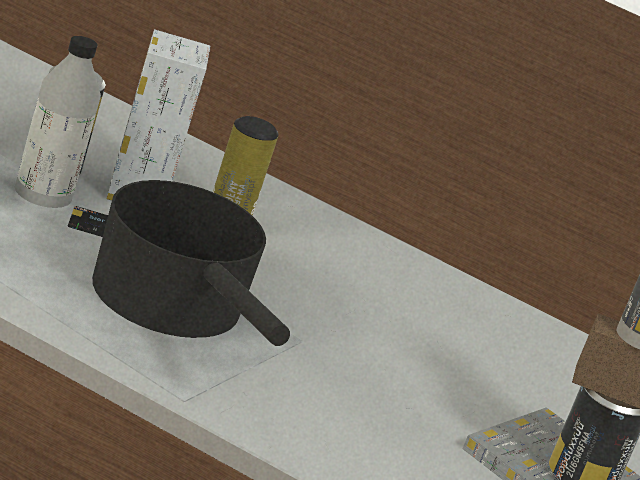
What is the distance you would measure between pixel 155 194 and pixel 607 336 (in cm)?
53.5

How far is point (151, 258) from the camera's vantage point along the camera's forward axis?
2118mm

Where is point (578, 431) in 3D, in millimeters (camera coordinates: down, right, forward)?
(193, 260, 2069)

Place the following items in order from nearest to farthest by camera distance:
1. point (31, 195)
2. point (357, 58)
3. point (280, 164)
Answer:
point (31, 195)
point (280, 164)
point (357, 58)

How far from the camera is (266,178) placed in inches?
100.93

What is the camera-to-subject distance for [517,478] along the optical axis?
209.1 centimetres

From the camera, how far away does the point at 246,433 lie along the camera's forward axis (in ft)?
6.680

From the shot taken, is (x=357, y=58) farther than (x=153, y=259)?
Yes

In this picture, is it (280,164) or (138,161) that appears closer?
(138,161)

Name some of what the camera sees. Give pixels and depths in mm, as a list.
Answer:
- pot [177,280]: 2123 mm
- can [246,161]: 2351 mm

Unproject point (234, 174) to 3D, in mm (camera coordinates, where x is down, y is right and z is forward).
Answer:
(-75, -98, 2361)

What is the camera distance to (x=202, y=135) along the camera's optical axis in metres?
4.795

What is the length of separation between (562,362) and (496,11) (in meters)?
3.930

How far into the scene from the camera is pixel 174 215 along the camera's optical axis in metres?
2.272

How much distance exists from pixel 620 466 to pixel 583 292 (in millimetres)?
2608

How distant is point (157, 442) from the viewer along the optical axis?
142.39 inches

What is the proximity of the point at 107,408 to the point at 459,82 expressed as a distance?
2.196m

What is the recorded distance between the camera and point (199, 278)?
212.4 cm
